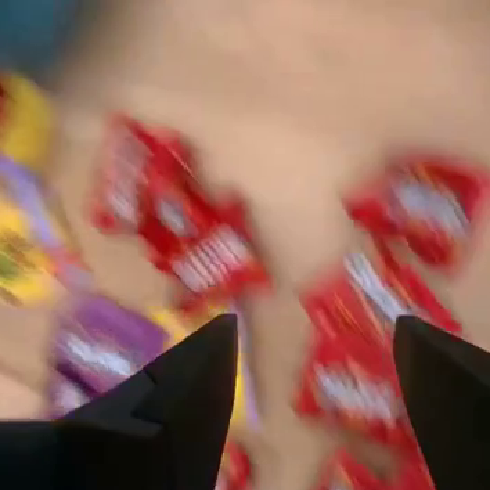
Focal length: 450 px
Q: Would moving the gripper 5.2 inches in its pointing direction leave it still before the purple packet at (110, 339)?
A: yes
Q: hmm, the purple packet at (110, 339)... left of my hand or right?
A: left
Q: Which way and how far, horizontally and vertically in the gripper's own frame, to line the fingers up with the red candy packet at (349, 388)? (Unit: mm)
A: right 37 millimetres, down 124 millimetres
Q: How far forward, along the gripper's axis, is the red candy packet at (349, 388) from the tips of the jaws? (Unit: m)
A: 0.138 metres
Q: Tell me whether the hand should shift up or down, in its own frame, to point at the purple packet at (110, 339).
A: down
